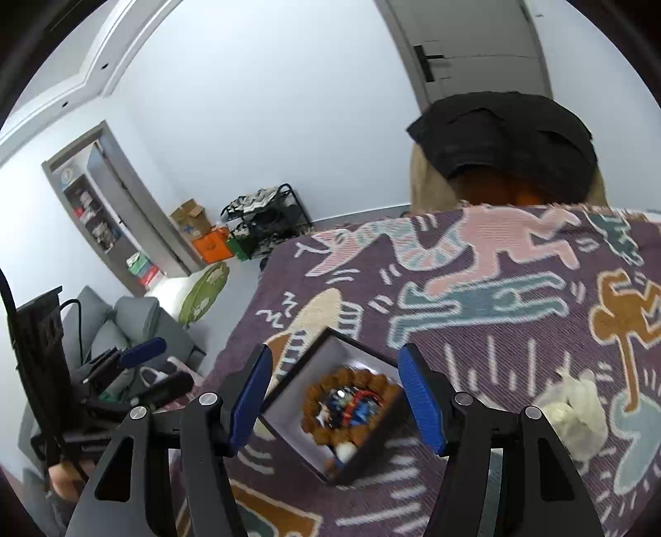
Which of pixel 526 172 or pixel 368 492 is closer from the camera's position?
pixel 368 492

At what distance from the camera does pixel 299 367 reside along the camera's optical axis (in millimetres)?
241

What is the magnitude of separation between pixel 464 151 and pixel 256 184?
1737mm

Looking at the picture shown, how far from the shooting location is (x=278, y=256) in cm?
48.2

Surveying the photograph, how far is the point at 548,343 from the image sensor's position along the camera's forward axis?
0.19 meters

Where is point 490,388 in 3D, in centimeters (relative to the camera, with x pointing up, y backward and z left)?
(-9.8, -19.5, -14.8)

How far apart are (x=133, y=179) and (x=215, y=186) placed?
1.01 meters

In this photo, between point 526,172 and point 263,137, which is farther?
point 263,137

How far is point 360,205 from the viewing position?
1789 millimetres

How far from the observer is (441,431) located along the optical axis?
66mm

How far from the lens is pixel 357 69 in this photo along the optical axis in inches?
41.60

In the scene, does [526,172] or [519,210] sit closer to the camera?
[519,210]

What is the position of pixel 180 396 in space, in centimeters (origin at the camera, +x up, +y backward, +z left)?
(-8.0, -14.5, 11.0)

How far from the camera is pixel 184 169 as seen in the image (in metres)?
1.81

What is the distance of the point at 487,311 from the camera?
0.824ft

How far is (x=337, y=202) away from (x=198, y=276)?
67.38 inches

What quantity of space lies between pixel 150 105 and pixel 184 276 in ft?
6.49

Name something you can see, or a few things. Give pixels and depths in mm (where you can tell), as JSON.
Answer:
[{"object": "bracelet", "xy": [364, 378]}, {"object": "box", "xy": [289, 388], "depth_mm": 234}]
